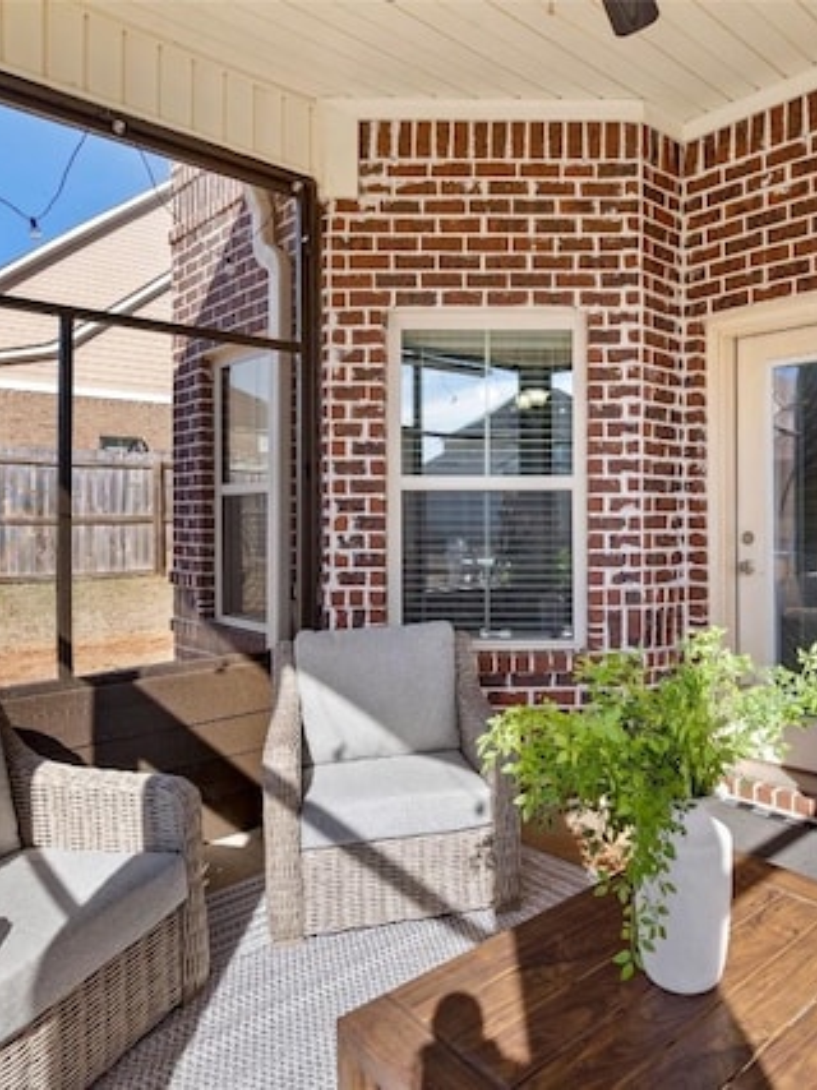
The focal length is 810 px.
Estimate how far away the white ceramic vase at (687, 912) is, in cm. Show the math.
Edge pixels: (701, 806), (677, 995)
Actual span ~ 34.9 cm
Span in the image = sqrt((701 - 677)**2 + (995 - 806)**2) = 191 px
Distance = focal length * actual span / span in the image = 810 * 34.9 / 191 = 148.0 cm
